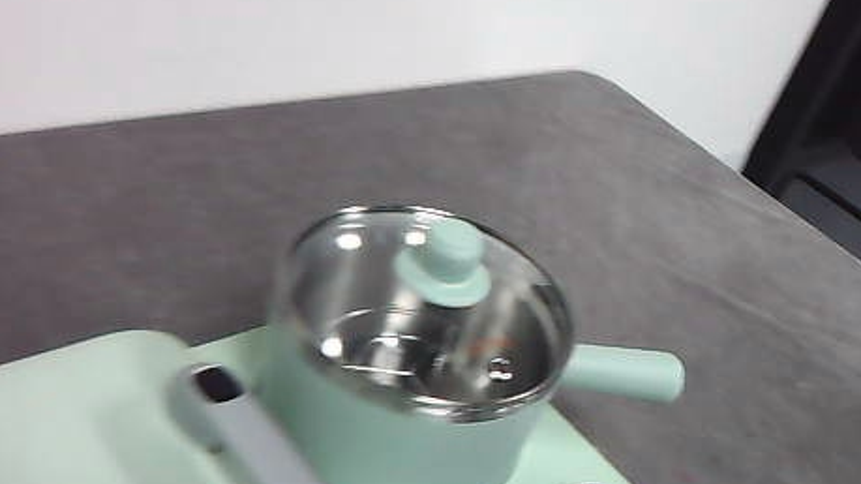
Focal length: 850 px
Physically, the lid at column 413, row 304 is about 15 centimetres in length.
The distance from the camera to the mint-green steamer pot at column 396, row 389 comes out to 39 centimetres.
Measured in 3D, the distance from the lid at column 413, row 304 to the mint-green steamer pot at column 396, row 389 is 5 centimetres.
